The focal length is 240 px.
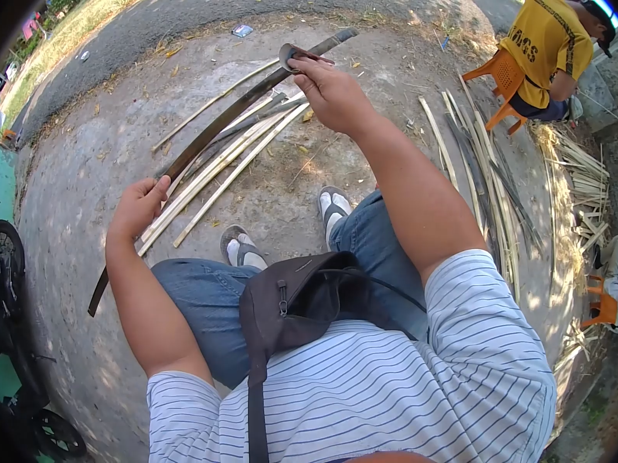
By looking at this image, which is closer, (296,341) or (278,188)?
(296,341)

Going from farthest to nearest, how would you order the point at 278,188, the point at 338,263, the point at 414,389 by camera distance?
the point at 278,188, the point at 338,263, the point at 414,389

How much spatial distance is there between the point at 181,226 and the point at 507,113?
1.418m

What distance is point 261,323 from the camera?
277mm

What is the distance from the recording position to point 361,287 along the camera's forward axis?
1.145 ft

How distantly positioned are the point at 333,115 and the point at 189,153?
0.213 meters

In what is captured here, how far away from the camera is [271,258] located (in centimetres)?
73.6

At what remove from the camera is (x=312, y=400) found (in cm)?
21.2

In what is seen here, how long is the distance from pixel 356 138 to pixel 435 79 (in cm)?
100.9

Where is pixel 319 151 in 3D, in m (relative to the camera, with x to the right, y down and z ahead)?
(0.032, -0.274, 0.781)

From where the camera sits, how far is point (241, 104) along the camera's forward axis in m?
0.317

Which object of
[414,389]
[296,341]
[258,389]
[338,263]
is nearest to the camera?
[414,389]

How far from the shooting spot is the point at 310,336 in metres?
0.296

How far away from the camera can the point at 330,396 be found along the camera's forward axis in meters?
0.210

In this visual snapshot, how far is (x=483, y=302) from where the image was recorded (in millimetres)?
191

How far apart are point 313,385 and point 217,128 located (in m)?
0.371

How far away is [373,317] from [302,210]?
475 millimetres

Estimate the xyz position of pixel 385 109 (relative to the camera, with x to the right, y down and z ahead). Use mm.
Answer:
(296, -491, 824)

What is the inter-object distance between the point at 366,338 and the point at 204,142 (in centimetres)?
35.7

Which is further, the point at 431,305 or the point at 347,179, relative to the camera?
the point at 347,179

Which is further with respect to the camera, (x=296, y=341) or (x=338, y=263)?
(x=338, y=263)

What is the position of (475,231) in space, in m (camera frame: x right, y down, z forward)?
(0.216, -0.001, 0.254)

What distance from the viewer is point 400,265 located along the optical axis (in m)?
0.344
